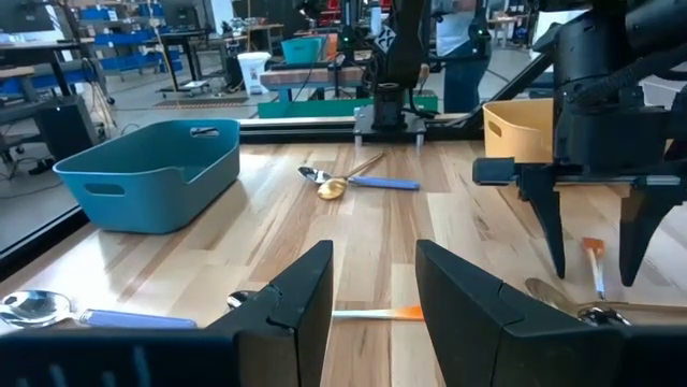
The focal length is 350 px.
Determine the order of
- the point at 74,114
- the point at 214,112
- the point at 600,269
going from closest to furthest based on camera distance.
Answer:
the point at 600,269 < the point at 74,114 < the point at 214,112

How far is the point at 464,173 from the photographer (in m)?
0.489

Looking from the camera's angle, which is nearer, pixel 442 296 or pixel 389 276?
pixel 442 296

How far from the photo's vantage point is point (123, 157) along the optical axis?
0.461 metres

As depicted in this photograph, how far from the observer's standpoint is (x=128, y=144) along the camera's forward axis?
18.48 inches

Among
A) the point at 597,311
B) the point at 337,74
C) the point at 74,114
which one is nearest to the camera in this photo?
the point at 597,311

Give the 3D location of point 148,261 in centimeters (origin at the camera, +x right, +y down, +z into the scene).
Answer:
(-19.7, 6.5, 34.4)

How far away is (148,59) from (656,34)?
20.464ft

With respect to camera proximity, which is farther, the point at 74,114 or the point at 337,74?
the point at 74,114

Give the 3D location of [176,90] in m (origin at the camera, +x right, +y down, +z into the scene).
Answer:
(-2.467, -1.538, 5.038)

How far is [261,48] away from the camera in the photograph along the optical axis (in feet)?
17.183

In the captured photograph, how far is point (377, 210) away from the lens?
0.412m

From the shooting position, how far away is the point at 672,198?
0.238 meters

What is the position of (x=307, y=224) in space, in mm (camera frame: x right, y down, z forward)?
(-43, 31, 391)

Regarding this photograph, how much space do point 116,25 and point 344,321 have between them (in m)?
5.818

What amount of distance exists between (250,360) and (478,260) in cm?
31.2

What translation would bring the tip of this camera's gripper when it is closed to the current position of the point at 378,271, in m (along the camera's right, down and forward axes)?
(0.019, 0.048, 0.203)

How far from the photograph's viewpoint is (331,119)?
2.419 feet

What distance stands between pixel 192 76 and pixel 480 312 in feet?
20.014

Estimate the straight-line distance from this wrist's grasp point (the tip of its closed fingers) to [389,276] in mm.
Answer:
203

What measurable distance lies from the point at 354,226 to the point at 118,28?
575.9 centimetres

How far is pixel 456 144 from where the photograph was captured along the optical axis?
0.594 meters

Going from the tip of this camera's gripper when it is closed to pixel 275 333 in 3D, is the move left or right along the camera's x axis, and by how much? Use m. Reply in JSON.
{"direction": "left", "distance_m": 0.020}

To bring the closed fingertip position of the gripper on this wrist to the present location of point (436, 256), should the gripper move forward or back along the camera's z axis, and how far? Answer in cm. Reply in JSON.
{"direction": "back", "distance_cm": 1.8}

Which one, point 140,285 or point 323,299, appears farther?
point 140,285

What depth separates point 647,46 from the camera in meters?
0.224

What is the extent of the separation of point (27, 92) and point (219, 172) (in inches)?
148.17
